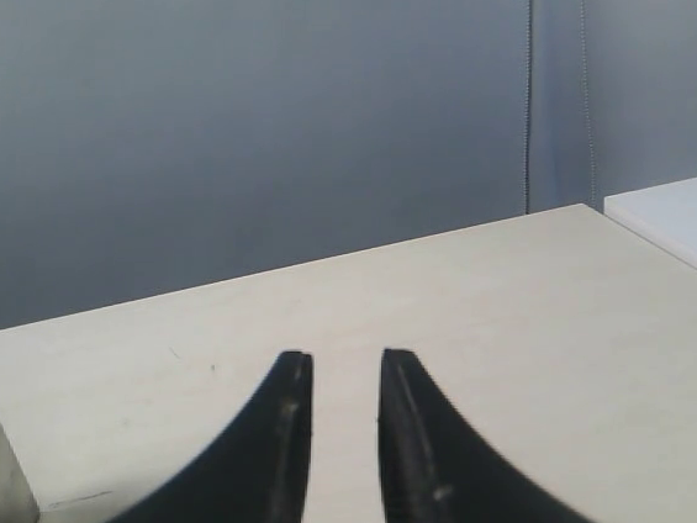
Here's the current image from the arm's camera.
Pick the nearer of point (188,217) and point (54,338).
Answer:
point (54,338)
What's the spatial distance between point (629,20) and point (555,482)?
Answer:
626mm
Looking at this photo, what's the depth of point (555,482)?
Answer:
374mm
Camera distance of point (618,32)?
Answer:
772mm
